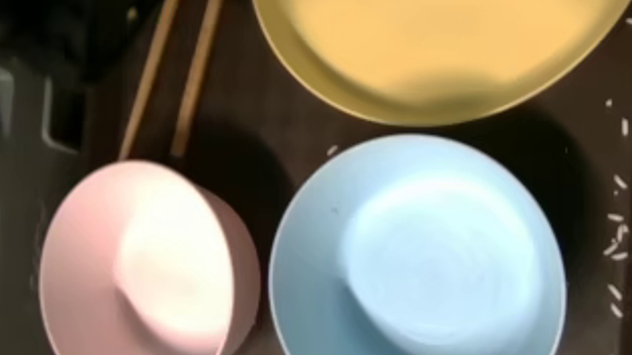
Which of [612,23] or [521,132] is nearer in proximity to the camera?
[612,23]

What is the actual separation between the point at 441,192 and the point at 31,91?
0.227m

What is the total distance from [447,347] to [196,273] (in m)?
0.139

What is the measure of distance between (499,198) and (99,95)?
0.785ft

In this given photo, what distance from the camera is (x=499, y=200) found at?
276 mm

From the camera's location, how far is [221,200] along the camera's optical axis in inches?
12.82

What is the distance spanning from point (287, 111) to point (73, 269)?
0.464ft

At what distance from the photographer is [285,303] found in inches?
11.25

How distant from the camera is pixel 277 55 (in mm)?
318

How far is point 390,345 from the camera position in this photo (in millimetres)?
298

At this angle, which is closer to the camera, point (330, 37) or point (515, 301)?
point (515, 301)

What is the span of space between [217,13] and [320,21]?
0.209ft

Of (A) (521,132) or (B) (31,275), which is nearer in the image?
(A) (521,132)

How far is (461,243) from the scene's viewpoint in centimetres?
28.9

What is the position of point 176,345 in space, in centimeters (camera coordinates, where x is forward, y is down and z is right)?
(35.2, 9.1, -7.5)

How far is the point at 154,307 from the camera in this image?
0.361 m

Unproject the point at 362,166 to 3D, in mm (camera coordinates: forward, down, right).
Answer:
(283, -5, 20)

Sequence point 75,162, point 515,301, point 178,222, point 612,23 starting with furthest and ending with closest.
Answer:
point 75,162, point 178,222, point 515,301, point 612,23

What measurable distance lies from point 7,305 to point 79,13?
191 mm

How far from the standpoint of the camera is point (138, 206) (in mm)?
348

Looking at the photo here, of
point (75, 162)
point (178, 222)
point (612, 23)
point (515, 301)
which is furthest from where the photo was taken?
point (75, 162)

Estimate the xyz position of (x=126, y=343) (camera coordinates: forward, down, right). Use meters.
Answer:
(0.353, 0.090, -0.103)

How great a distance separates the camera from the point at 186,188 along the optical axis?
0.304 meters
